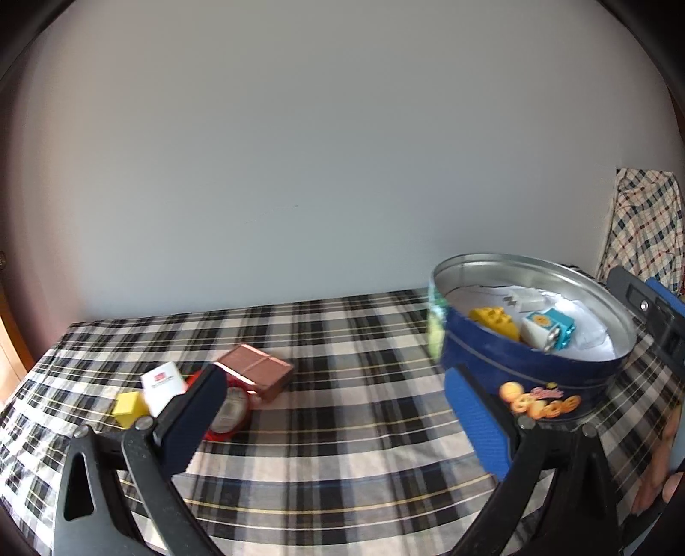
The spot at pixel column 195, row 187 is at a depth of 31.9 centimeters.
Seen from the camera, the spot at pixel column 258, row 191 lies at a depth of 33.4 centimeters.
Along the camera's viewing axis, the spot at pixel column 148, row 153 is 28.3 centimeters out.
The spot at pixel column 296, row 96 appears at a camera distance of 28.2 centimeters.
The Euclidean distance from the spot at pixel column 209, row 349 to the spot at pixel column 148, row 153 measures 31.1 centimeters.
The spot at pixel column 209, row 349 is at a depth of 28.8 centimeters.
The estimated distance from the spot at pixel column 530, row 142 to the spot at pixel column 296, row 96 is 41.8 centimeters.
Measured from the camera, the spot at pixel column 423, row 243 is 38.7 centimeters away.
